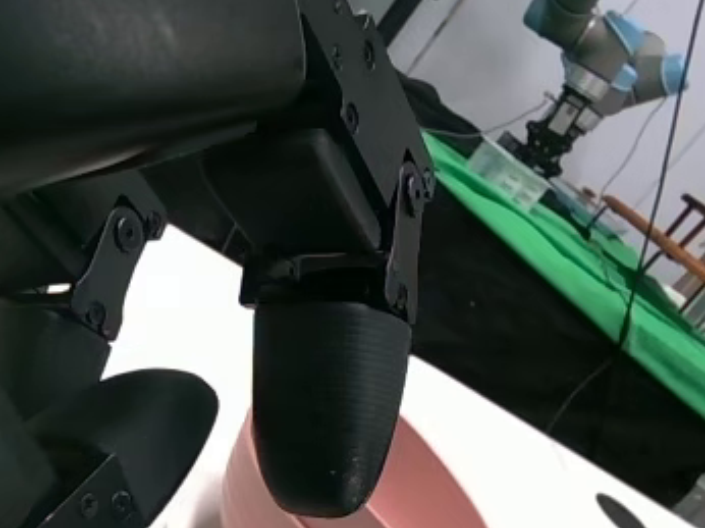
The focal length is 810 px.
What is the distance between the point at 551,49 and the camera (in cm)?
206.2

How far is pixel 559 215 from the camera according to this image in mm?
1314

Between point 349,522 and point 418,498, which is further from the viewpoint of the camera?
point 418,498

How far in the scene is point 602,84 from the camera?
1382 millimetres

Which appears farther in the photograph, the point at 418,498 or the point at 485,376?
the point at 485,376

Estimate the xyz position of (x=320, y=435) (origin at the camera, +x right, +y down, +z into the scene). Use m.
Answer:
(-0.005, 0.027, 0.127)

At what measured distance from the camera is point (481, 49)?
2.053 meters

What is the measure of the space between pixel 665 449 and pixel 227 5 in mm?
1149

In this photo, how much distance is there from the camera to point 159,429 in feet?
0.380

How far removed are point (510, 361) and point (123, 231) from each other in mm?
938

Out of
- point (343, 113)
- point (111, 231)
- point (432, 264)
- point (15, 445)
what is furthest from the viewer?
point (432, 264)

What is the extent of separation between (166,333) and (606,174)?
1872mm

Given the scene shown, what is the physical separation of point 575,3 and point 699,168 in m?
1.116

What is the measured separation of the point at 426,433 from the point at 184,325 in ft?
0.624

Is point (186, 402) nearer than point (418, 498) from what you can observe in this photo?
Yes

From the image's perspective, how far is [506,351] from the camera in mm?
1036

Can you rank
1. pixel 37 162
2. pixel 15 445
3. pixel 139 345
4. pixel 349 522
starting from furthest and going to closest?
pixel 139 345, pixel 349 522, pixel 15 445, pixel 37 162

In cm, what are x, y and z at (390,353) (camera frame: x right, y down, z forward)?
(0.6, 1.5, 13.2)

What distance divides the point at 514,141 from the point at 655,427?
0.743m

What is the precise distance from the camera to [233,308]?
53.2 cm

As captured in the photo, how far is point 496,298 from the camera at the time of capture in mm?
1016

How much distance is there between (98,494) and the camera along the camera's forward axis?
100mm

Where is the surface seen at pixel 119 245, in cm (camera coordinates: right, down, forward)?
(-4.2, -0.3, 14.4)
